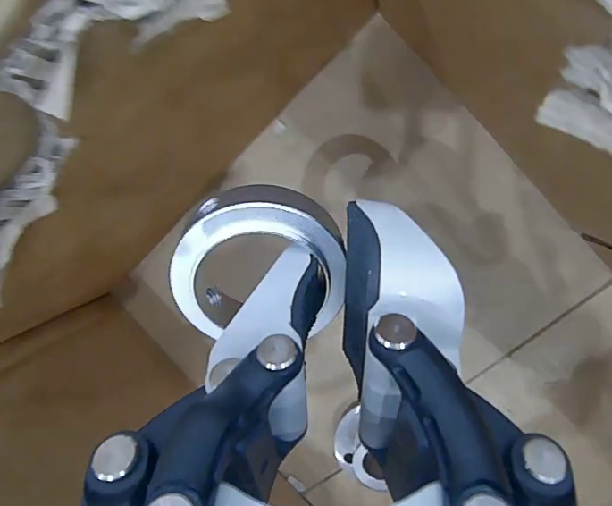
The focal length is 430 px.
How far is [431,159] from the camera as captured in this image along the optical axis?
0.22 metres

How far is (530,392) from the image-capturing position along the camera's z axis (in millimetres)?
231

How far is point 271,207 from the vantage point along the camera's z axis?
11.5 centimetres

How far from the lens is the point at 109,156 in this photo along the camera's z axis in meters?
0.14

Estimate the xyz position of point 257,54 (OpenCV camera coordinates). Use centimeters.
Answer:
(-2.0, -6.9, 15.1)

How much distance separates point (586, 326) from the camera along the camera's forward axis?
21.6cm

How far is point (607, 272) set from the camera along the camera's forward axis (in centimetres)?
20.8

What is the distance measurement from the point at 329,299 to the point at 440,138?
0.13 metres

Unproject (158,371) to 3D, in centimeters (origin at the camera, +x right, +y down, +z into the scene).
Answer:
(-8.7, 7.1, 26.3)

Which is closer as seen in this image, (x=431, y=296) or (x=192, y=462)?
(x=192, y=462)

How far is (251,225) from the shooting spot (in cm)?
11.6

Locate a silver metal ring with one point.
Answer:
(236, 226)

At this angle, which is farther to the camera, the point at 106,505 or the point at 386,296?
the point at 386,296

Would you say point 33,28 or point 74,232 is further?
point 74,232

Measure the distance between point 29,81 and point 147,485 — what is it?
0.08 m

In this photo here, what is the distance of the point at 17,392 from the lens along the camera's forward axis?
194 mm

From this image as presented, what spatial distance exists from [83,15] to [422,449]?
10.1cm

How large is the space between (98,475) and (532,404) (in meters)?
0.23
